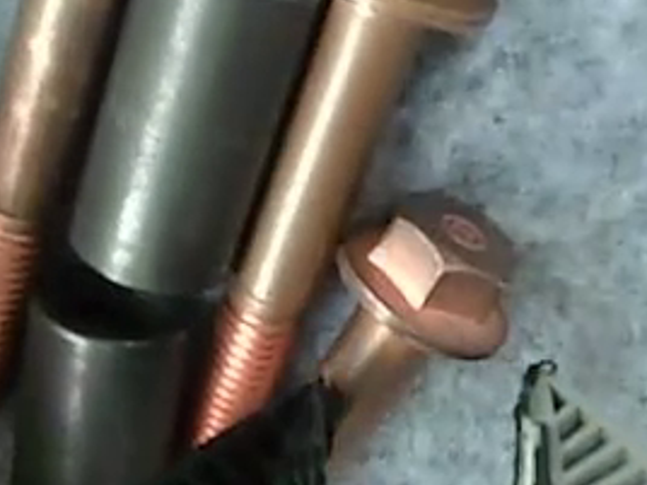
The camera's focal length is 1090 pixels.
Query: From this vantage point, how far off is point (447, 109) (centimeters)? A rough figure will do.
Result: 12 centimeters
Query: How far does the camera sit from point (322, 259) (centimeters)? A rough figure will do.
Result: 12 centimeters
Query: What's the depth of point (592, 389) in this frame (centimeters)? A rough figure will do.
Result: 13 centimeters
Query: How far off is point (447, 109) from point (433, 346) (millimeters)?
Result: 26 millimeters
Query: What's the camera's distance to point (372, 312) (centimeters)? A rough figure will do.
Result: 11 centimeters
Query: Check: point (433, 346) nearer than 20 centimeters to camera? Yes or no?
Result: yes
